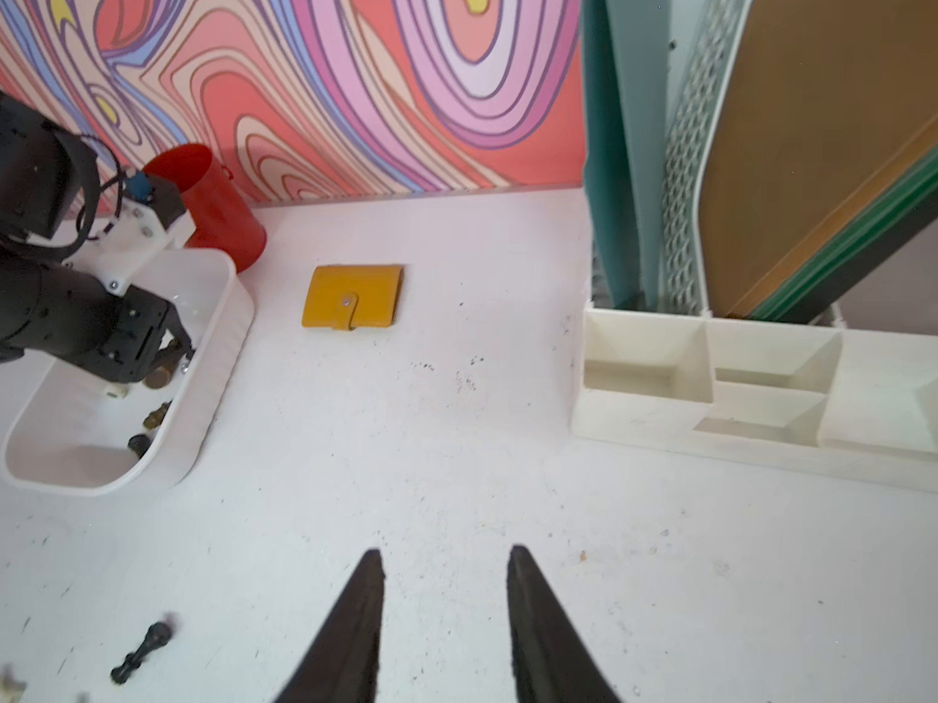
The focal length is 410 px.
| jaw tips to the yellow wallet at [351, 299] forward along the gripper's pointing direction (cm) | 35.8 |
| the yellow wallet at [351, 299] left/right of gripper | left |
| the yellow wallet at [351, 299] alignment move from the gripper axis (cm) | left: 11.0, down: 8.5 |
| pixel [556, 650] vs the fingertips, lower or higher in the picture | lower |
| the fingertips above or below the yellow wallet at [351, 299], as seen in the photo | below |
